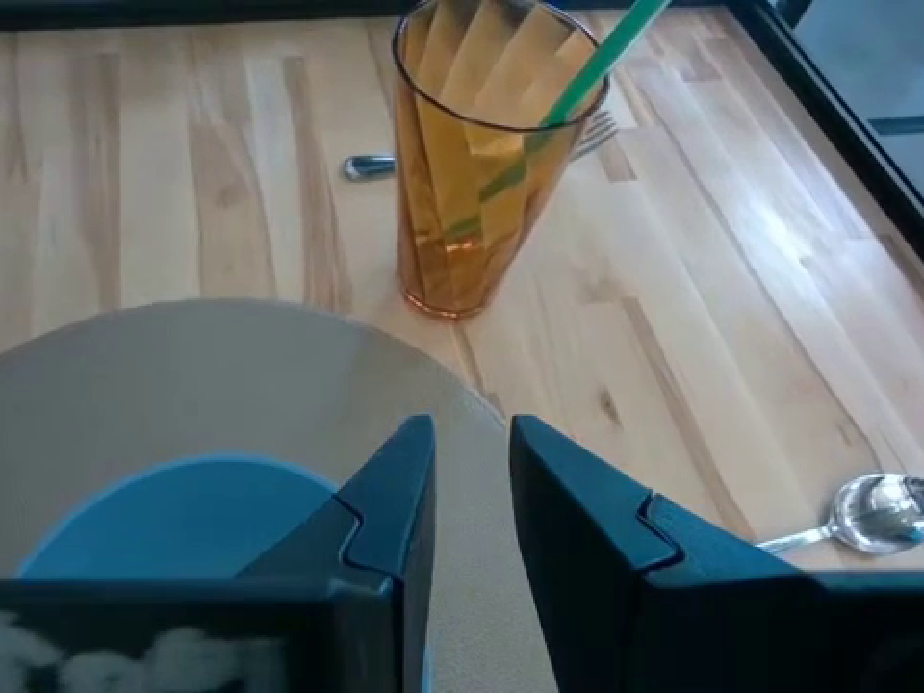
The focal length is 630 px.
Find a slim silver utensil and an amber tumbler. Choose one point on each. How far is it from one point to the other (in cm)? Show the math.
Slim silver utensil: at (888, 507), depth ~ 32.5 cm
Amber tumbler: at (491, 54), depth ~ 29.1 cm
Difference across the image ~ 30.5 cm
Depth difference = 32.5 - 29.1 = 3.4 cm
Distance = sqrt(difference across the image**2 + depth difference**2) = sqrt(30.5**2 + 3.4**2) = 30.7 cm
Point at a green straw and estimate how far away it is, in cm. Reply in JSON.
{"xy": [586, 85], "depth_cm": 23.8}
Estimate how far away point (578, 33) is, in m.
0.266
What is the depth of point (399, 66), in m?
0.248
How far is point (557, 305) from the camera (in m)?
0.389
